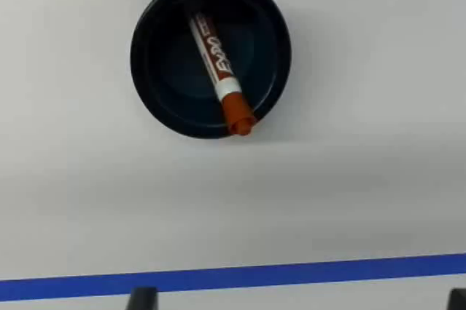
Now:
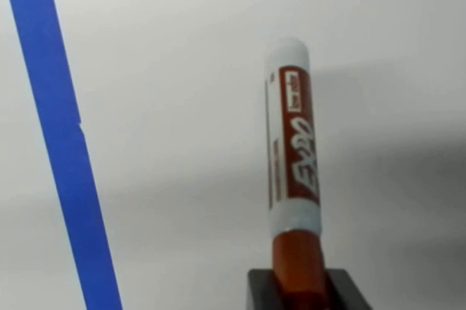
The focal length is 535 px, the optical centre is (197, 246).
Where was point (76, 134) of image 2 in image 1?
out of view
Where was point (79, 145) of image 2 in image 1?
out of view
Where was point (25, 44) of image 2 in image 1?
out of view
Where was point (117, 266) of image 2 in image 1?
out of view
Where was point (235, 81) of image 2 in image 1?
out of view
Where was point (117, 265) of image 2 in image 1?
out of view
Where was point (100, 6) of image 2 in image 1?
out of view
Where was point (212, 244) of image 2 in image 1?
out of view
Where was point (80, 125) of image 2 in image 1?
out of view
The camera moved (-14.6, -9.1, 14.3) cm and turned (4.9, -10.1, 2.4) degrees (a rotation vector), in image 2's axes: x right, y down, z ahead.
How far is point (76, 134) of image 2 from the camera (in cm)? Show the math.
Same point in image 1: out of view, so can't triangulate
Estimated depth ≈ 29.8 cm
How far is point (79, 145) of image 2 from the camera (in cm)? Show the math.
Same point in image 1: out of view, so can't triangulate
Estimated depth ≈ 30.1 cm
